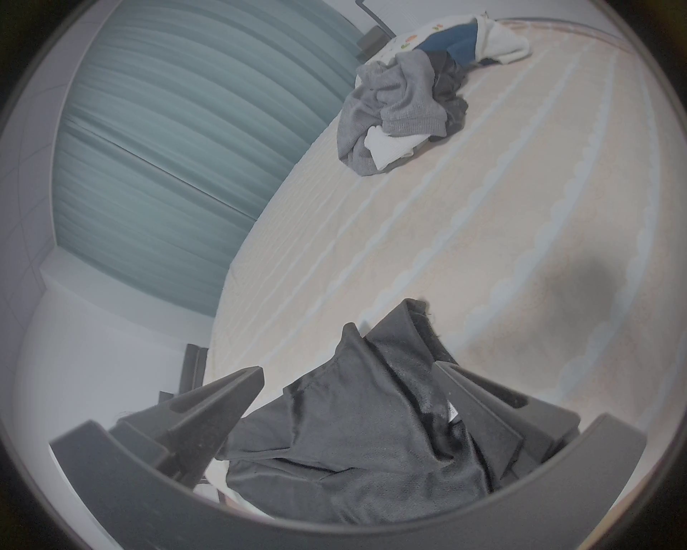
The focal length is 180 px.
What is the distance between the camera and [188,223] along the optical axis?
52.73 inches

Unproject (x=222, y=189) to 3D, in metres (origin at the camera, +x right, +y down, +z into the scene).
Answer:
(-0.985, -0.693, 1.268)

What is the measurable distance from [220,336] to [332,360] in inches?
31.19

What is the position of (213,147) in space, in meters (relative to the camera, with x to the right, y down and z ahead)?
(-0.961, -0.946, 1.036)

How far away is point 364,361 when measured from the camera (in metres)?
0.160

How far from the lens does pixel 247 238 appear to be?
120.6 centimetres

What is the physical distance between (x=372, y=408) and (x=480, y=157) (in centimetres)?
27.8

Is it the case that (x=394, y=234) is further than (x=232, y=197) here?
No

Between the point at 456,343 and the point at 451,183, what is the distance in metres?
0.167

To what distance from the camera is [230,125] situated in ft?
3.199

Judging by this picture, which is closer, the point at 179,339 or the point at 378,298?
the point at 378,298

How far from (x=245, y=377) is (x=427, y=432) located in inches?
4.85

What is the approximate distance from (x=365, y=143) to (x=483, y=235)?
0.258 meters

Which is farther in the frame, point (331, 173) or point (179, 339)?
point (179, 339)

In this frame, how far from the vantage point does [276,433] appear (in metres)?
0.207

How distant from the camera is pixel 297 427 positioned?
18.4 centimetres

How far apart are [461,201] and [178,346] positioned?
8.904ft

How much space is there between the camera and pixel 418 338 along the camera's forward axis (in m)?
0.132

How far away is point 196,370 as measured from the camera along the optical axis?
163.4cm

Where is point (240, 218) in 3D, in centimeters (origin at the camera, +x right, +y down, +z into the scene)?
(-89.9, -50.1, 147.5)

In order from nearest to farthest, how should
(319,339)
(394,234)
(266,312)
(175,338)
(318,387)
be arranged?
(318,387) → (394,234) → (319,339) → (266,312) → (175,338)

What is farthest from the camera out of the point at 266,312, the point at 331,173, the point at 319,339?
the point at 331,173

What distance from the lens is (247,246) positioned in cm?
104.2
